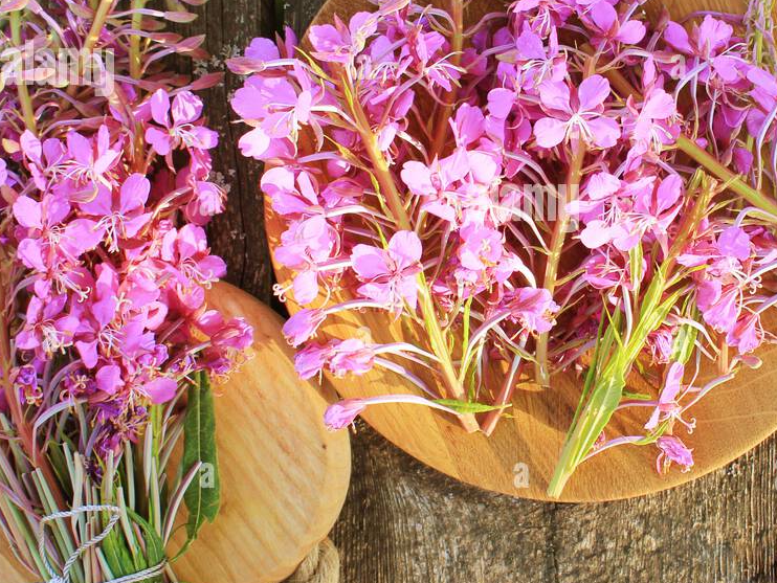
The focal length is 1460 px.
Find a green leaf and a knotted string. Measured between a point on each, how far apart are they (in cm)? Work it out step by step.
Green leaf: pixel (201, 454), depth ~ 64.2 cm
Knotted string: pixel (61, 581), depth ~ 62.0 cm
Difference in the image plane ~ 7.4 cm
Depth difference = 64.2 - 62.0 = 2.2 cm
Total distance = sqrt(difference in the image plane**2 + depth difference**2) = sqrt(7.4**2 + 2.2**2) = 7.7 cm
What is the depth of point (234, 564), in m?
0.672
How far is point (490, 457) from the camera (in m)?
0.672
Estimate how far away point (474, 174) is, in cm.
58.4
